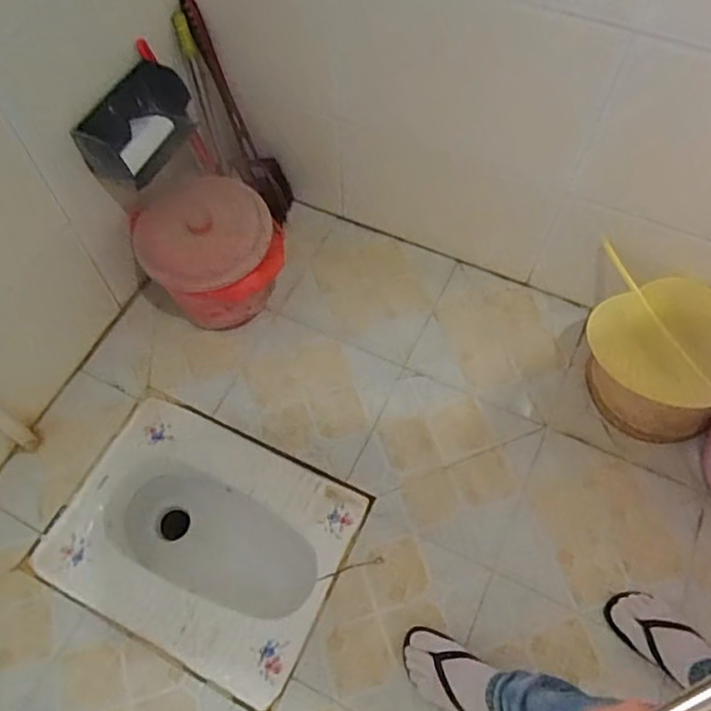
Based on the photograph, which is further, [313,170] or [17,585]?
[313,170]

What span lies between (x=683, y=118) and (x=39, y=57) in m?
1.04

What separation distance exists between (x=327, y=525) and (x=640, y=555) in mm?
543

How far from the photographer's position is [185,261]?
1.06m

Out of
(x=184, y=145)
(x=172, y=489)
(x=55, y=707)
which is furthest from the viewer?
(x=172, y=489)

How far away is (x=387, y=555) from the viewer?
1.06 m

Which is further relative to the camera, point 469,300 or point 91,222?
point 469,300

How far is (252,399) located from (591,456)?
0.65 m

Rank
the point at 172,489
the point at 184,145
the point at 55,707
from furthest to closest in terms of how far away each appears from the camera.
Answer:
the point at 172,489, the point at 184,145, the point at 55,707

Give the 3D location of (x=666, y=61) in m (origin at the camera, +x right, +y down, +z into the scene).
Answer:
(0.409, -0.387, 0.822)

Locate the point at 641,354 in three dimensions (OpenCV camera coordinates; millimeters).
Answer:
(483, -1, 1046)

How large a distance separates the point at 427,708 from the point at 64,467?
0.76m

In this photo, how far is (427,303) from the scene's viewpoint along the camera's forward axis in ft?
4.22

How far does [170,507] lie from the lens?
4.227 ft

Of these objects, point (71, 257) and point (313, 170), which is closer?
point (71, 257)

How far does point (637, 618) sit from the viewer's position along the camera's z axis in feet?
3.23

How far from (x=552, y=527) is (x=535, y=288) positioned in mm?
493

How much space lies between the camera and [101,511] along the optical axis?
110.2cm

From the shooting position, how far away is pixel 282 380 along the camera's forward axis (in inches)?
47.18

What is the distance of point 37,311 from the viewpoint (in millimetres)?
1154

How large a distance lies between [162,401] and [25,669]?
0.50 meters

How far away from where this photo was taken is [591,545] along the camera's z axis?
107.0 cm

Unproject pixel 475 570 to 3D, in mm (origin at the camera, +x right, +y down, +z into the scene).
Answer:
(205, 369, 1046)
